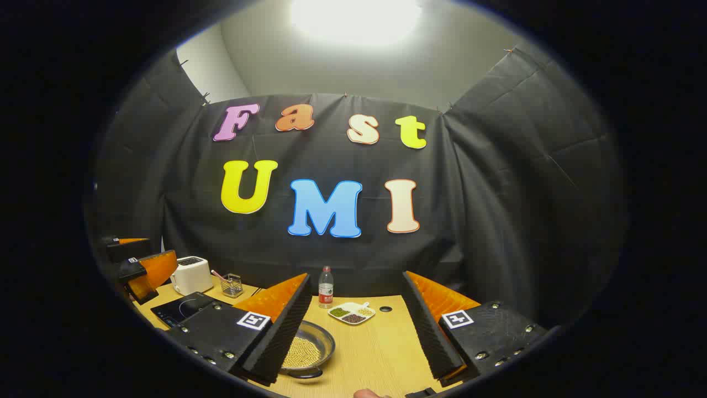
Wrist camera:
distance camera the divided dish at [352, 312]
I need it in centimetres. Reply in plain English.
That's 57.8 cm.
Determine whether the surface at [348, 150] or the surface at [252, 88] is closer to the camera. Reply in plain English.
The surface at [348, 150] is closer.
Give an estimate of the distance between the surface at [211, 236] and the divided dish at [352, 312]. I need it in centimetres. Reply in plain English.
I get 84.0 cm.
